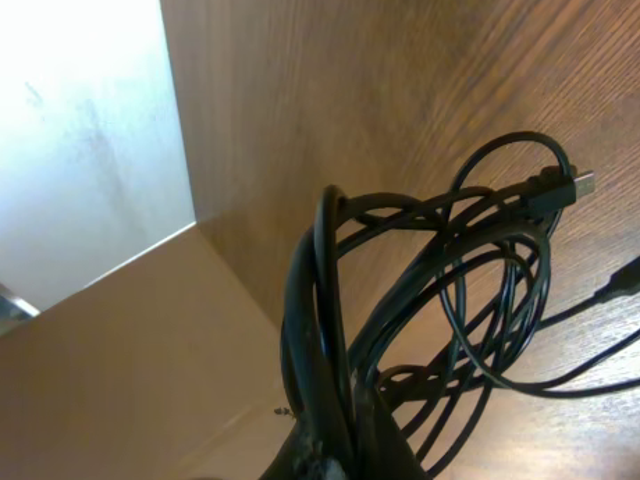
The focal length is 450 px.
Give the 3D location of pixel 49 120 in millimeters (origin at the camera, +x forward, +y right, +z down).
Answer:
(603, -347, -155)

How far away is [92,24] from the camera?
0.532 metres

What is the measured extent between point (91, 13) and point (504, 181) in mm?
495

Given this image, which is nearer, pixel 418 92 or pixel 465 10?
pixel 465 10

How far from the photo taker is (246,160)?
61.0cm

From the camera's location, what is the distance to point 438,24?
25.5cm

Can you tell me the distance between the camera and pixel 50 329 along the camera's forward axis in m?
0.932

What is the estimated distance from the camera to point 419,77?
0.288m

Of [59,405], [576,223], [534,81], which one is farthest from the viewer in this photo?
[59,405]

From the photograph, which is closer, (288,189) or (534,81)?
(534,81)

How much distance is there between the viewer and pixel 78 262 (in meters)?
0.909

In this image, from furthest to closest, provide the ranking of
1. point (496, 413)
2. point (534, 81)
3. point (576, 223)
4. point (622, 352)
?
point (496, 413)
point (622, 352)
point (576, 223)
point (534, 81)

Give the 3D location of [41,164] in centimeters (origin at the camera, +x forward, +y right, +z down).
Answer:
(65.5, -38.8, -10.5)

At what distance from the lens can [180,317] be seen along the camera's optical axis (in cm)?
98.1

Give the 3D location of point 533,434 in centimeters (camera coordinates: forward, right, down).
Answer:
(40.7, 20.0, 18.2)

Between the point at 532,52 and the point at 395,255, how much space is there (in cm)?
24.3

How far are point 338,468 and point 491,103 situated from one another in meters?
0.240

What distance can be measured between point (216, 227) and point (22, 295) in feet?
1.226

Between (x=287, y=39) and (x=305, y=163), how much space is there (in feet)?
0.426

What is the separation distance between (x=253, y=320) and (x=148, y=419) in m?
0.274

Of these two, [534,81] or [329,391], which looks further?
[534,81]

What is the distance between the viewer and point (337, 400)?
0.078m

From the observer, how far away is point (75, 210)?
77.8 centimetres
